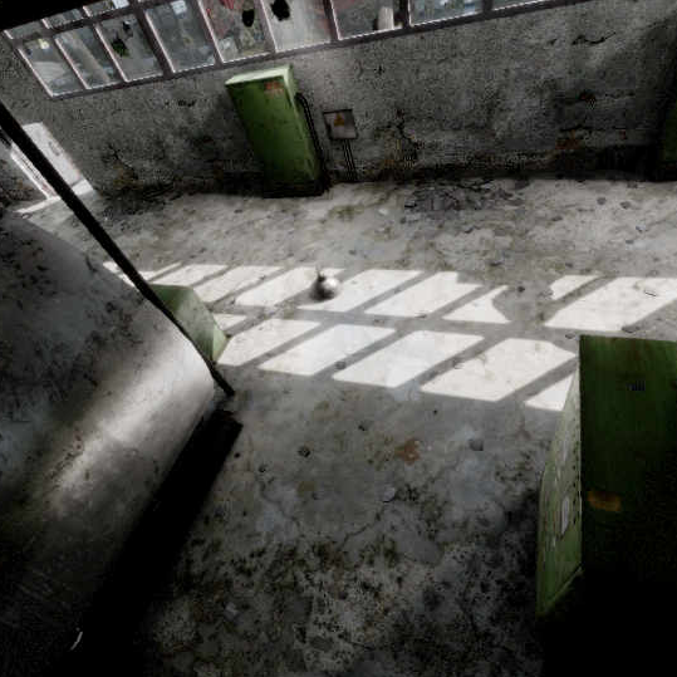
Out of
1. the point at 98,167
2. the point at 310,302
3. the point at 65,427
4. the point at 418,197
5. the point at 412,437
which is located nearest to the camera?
the point at 65,427

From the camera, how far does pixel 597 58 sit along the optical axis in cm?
633

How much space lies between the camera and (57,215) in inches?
502

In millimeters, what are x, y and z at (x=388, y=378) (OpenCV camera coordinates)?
(715, 572, 5605)

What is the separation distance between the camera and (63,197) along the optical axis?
3.77 meters

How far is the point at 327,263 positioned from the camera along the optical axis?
7.73 meters

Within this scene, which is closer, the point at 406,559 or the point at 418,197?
the point at 406,559

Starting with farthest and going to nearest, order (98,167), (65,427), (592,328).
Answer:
(98,167)
(592,328)
(65,427)

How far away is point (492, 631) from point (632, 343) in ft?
9.49

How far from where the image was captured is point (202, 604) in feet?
14.1

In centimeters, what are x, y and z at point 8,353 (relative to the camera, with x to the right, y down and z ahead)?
(-239, 12, 302)

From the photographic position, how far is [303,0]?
1220 cm

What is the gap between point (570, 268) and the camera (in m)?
6.08

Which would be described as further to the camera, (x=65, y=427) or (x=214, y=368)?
(x=214, y=368)

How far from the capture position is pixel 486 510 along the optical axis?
13.6 feet

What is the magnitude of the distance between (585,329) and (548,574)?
3.59 metres

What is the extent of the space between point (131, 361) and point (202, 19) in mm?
7676

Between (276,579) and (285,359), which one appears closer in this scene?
(276,579)

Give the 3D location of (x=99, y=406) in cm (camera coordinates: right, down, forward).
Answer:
(-196, 57, 339)

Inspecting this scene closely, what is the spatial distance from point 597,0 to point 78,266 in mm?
7720

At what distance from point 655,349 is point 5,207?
1847 cm

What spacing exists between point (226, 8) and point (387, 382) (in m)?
17.7

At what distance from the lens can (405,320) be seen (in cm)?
624
